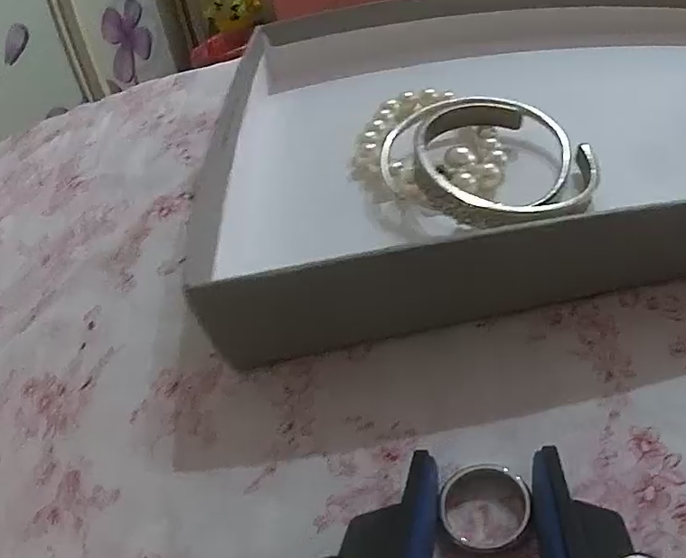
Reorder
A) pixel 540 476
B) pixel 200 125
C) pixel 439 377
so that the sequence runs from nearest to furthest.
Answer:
pixel 540 476
pixel 439 377
pixel 200 125

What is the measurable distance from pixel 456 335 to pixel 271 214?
0.092 m

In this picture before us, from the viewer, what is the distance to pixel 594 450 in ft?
0.389

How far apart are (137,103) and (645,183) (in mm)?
308

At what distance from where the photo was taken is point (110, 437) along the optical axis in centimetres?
15.6

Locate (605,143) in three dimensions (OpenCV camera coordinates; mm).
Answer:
(104, -58, 205)

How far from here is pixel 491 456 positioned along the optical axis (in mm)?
125

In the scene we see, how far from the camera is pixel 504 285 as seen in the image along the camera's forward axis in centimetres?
14.3

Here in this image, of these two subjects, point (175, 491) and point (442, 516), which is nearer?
point (442, 516)

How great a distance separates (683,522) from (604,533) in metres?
0.043

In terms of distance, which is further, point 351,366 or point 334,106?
point 334,106

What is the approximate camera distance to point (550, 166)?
198mm

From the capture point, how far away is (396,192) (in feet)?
0.634

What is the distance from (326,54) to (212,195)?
151 millimetres

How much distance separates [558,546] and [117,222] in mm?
224

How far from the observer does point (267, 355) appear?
0.158 metres

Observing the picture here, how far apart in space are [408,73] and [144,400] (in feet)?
0.677

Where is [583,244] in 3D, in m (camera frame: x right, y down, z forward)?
(0.061, -0.010, 0.133)

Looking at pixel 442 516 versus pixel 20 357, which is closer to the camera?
pixel 442 516

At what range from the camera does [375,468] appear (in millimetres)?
130

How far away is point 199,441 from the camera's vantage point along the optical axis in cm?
14.8

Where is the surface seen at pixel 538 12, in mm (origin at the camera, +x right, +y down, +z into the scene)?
(102, -156, 279)

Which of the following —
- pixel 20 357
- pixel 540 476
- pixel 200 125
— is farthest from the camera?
pixel 200 125
